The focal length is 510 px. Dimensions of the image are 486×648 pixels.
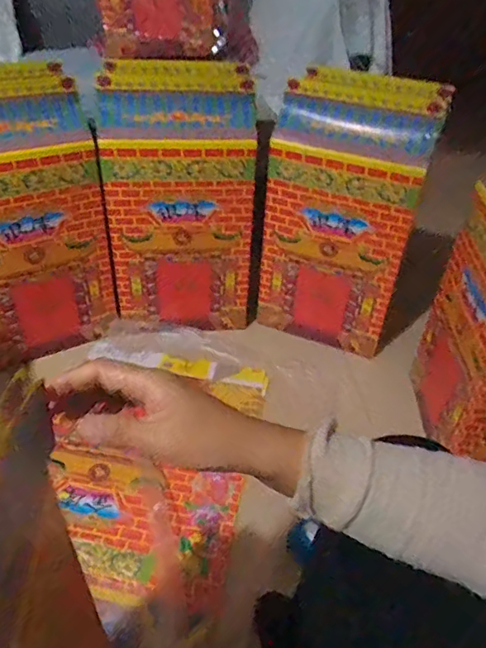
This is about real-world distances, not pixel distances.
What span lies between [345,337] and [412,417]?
0.818ft

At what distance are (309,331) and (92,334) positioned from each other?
0.549m

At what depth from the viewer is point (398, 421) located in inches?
46.87

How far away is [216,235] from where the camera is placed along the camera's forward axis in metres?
1.172

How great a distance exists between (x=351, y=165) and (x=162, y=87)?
40.8cm

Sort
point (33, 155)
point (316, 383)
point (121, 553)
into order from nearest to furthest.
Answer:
point (121, 553), point (33, 155), point (316, 383)

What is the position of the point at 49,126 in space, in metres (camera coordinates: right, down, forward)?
(-0.375, -0.383, 0.989)

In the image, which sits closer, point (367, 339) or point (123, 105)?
point (123, 105)

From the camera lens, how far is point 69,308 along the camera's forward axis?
3.976 ft

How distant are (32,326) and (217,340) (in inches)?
17.25

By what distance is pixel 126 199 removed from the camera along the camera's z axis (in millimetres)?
1095

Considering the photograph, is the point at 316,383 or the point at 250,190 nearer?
the point at 250,190

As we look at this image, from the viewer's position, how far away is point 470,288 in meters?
0.941

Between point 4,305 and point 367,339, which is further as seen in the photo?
point 367,339

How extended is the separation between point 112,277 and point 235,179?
373mm

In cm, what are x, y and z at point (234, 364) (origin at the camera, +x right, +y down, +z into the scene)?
(-2.1, 10.0, 125.1)

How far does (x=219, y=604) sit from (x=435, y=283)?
28.81 inches

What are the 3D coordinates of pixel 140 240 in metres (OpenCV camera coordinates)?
(-0.231, -0.190, 1.157)

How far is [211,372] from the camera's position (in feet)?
4.111

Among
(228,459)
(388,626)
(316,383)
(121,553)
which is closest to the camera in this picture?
(228,459)

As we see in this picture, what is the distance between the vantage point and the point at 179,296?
1259 millimetres

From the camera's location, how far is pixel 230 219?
3.769ft

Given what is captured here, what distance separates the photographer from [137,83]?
101.0 cm
